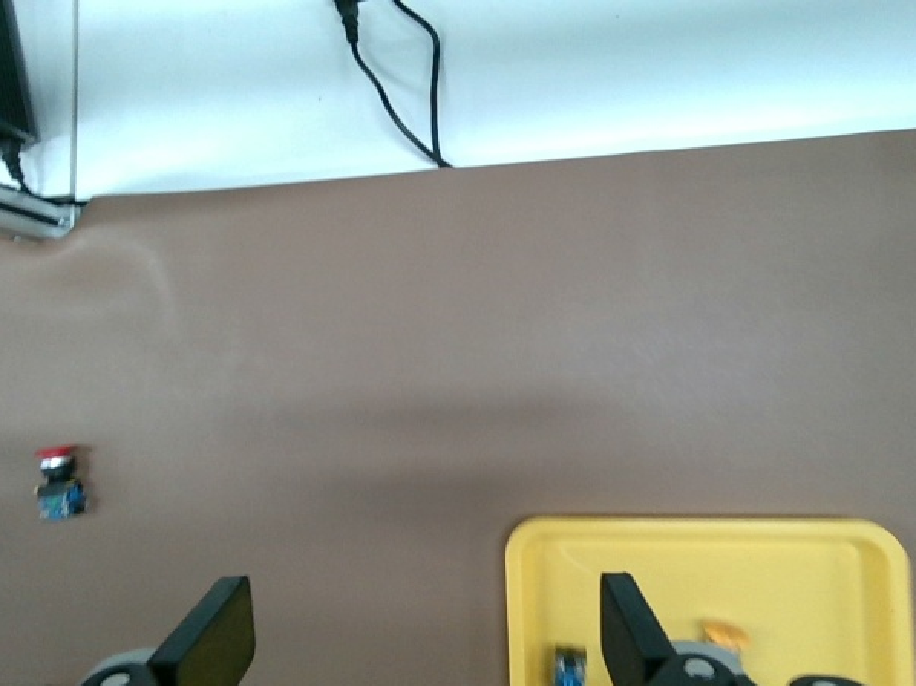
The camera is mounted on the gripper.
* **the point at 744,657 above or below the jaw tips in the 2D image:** below
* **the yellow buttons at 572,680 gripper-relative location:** right 11 centimetres, down 26 centimetres and forward 33 centimetres
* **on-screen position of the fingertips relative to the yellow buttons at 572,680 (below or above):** above
